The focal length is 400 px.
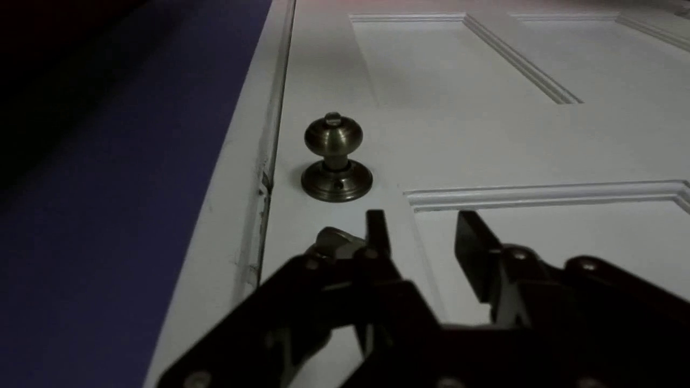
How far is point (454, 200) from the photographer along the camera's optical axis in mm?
377

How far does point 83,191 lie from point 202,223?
170mm

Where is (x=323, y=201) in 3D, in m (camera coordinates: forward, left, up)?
(0.358, 0.022, -0.006)

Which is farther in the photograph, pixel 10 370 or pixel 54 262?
pixel 54 262

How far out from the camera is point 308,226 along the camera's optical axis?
1.092 feet

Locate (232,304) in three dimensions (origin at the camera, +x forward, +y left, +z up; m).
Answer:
(0.248, 0.073, -0.068)

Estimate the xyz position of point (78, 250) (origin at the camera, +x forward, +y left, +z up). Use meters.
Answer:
(0.326, 0.221, -0.045)

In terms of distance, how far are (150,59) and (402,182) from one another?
0.538 m

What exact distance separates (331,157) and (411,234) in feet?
0.322

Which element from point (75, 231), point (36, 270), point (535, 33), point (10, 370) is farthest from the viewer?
point (535, 33)

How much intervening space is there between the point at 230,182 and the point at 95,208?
134 mm

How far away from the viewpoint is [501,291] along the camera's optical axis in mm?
130

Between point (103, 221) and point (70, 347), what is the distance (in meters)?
0.129

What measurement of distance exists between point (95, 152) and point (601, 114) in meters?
0.617

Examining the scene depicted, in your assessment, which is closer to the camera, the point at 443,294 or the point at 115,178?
the point at 443,294

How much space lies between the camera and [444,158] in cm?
42.0

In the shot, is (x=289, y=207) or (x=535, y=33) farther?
(x=535, y=33)

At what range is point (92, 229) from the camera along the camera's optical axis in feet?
1.133

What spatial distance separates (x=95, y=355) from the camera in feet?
0.827

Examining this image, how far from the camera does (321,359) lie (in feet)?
0.816

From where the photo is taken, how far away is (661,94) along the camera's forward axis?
0.578 meters

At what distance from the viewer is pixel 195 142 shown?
1.500ft

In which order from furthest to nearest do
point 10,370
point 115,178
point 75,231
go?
point 115,178 → point 75,231 → point 10,370
